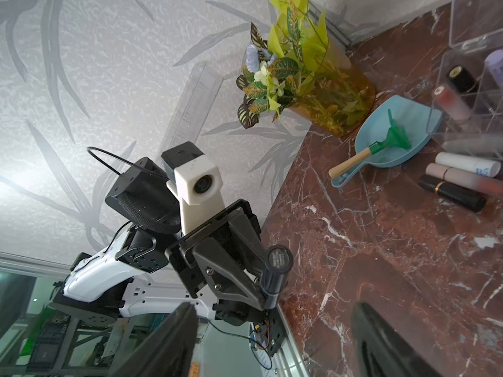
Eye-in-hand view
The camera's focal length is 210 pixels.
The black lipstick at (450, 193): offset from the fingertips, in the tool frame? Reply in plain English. It's 23.6 cm right, 4.2 cm down and 19.1 cm forward in the gripper's frame.
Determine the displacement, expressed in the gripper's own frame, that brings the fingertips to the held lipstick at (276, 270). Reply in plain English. In the end effector's own frame, reaching the held lipstick at (276, 270) takes a move of 0.2 cm right, 2.0 cm down and 4.1 cm forward.
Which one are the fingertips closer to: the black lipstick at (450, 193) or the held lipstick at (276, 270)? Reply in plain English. The held lipstick is closer.
